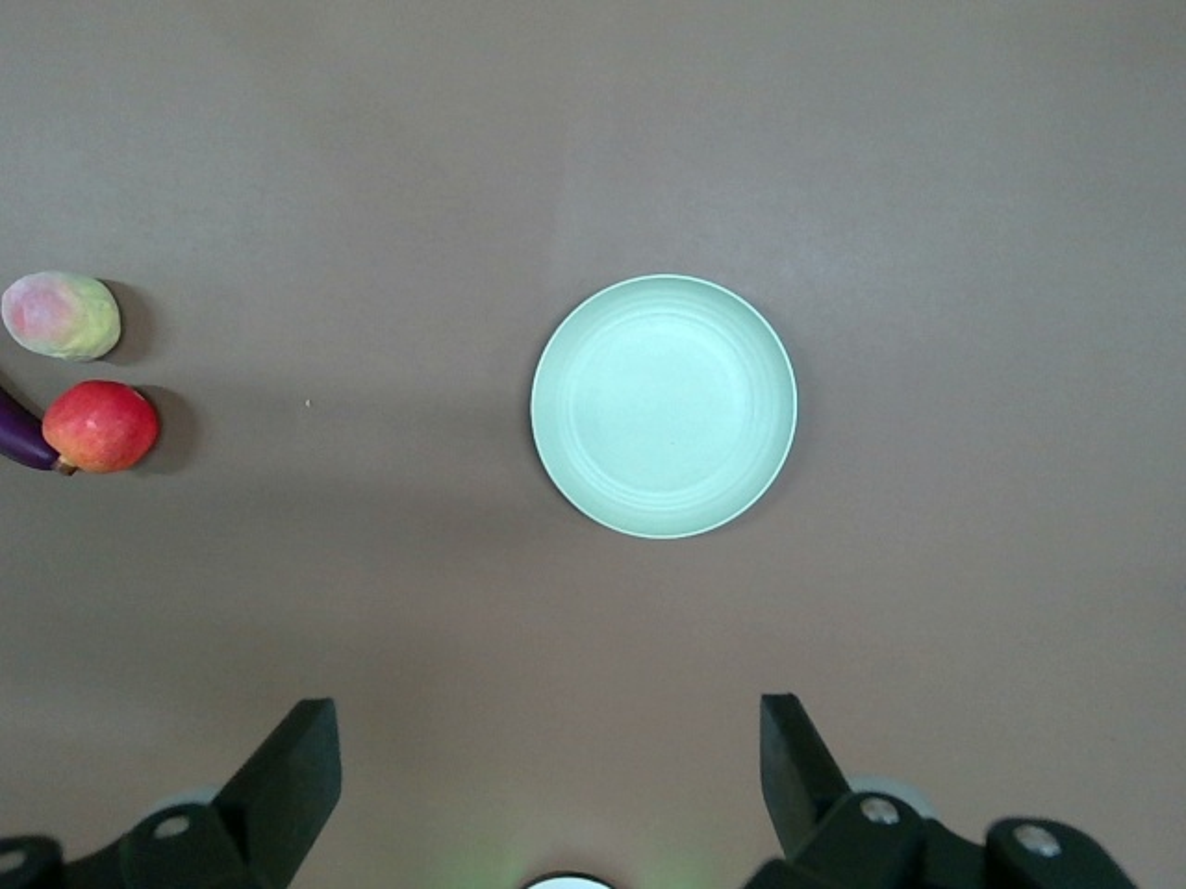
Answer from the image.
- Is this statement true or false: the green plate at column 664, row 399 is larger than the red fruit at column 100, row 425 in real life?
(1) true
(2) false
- 1
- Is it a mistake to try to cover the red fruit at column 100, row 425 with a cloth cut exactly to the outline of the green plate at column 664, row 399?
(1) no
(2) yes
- 1
